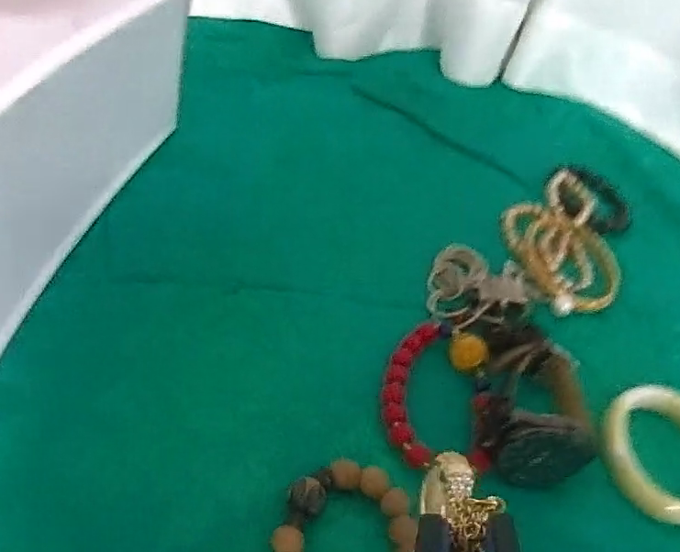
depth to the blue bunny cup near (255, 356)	not visible
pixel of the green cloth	(146, 377)
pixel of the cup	not in this picture
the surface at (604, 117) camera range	0.518 meters
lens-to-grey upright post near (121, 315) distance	grey upright post not found
